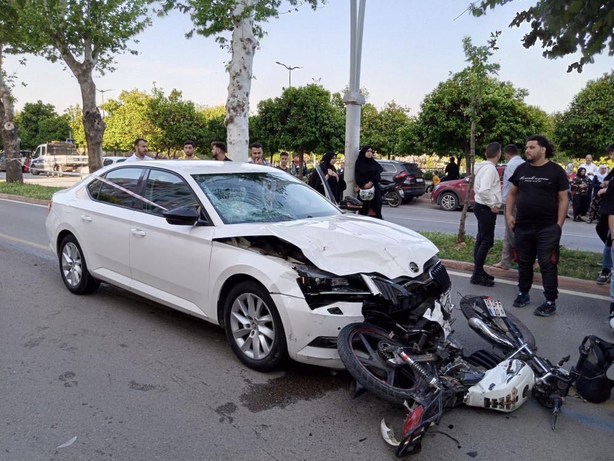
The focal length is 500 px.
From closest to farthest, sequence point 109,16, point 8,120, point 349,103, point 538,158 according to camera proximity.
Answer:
point 538,158, point 349,103, point 109,16, point 8,120

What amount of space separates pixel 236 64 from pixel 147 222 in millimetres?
7516

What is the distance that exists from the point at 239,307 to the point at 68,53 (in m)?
17.7

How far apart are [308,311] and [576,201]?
46.6 feet

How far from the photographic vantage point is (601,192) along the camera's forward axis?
26.0 ft

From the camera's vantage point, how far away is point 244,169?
4.99 metres

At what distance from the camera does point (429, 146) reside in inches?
966

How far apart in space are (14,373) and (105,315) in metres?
1.36

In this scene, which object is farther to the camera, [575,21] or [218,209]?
[218,209]

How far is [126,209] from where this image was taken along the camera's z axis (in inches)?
195

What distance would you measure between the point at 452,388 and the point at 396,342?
458mm

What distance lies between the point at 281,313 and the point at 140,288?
1883 millimetres

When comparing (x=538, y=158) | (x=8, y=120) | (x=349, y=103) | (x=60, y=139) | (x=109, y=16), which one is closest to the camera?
(x=538, y=158)

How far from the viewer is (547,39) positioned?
4.01m

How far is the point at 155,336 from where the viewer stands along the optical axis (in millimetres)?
4539

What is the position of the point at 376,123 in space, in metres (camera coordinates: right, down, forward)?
(5.21, -8.09, 37.81)

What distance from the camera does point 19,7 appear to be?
59.7 feet

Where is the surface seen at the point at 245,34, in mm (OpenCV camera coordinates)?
(-1365, -4370, 11195)

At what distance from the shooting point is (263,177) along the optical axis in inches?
195

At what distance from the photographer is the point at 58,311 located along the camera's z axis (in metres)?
5.18

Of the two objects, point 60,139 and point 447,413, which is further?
point 60,139

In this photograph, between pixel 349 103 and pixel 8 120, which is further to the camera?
pixel 8 120

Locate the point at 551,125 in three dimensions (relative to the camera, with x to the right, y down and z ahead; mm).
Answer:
(22894, -9795, 46875)
